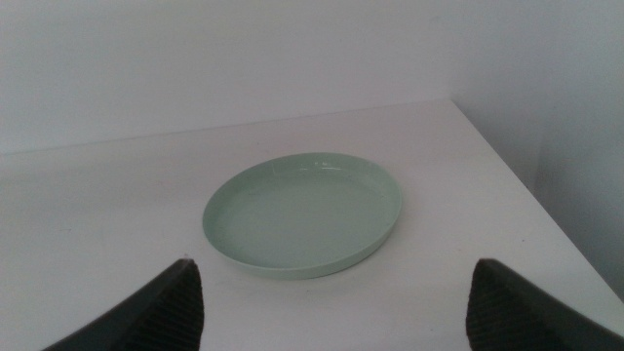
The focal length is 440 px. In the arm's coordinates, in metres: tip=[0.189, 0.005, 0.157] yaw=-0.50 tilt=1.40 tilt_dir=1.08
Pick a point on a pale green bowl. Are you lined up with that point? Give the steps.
Pale green bowl: pixel (304, 212)
Going straight down, the gripper lands: below the picture
Gap right in the picture ≈ -0.029 m
Gap up in the picture ≈ 0.268 m
Picture right, in the arm's axes = (cos(yaw), sin(yaw)) = (cos(-0.50), sin(-0.50)) = (0.878, -0.479)
Picture up, in the arm's axes = (-sin(yaw), cos(yaw)) = (0.479, 0.878)
Move = gap right × picture right + gap up × picture up = -0.029 × (0.878, -0.479) + 0.268 × (0.479, 0.878) = (0.103, 0.249) m
New position = tip + move = (0.189, 0.005) + (0.103, 0.249) = (0.292, 0.254) m
Length of the move = √(0.103² + 0.249²) = 0.269 m
Lined up (within 0.02 m)? 0.269 ≥ 0.02, so no
